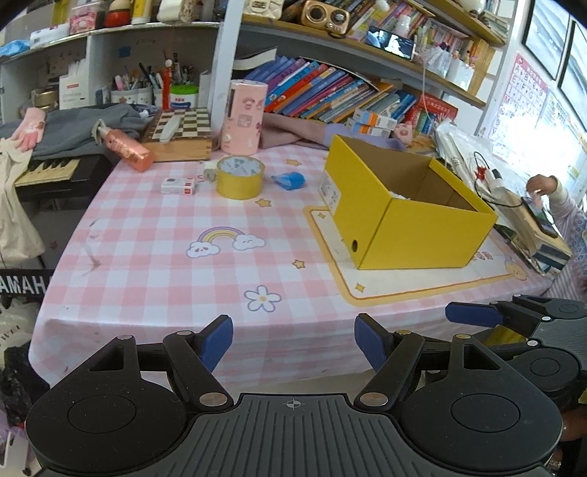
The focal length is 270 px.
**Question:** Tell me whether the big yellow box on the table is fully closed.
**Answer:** No, the big yellow box is open at the top.

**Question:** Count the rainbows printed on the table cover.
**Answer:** There is one rainbow printed on the table cover.

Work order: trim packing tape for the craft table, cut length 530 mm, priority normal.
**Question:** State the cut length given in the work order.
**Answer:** The cut length is 530 mm.

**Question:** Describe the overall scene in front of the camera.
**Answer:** A table with a pink checked cover holds an open yellow box, a roll of tape, a chessboard and a few small items. Shelves packed with books and household things stand behind it, and a keyboard instrument is to the left. Black gripper parts fill the bottom of the view.

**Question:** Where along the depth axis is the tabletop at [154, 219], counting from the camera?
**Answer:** 13.5 inches

